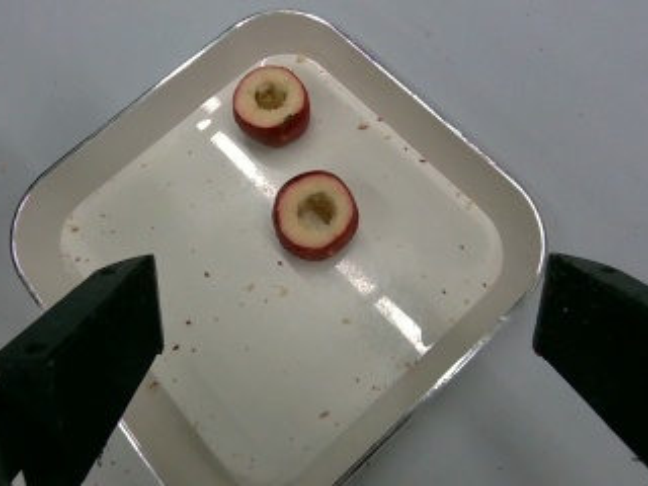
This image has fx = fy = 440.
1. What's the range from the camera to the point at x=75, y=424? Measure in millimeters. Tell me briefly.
About 64 mm.
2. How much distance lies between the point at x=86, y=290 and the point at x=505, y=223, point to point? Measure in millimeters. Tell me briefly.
Somewhere around 137 mm.
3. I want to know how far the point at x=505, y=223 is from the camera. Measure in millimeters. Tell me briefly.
The point at x=505, y=223 sits about 160 mm away.
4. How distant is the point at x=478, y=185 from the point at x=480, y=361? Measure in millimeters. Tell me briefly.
My estimate is 63 mm.
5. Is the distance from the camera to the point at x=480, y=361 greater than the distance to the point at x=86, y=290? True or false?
true
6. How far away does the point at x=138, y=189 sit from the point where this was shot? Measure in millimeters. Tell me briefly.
175 mm, roughly.
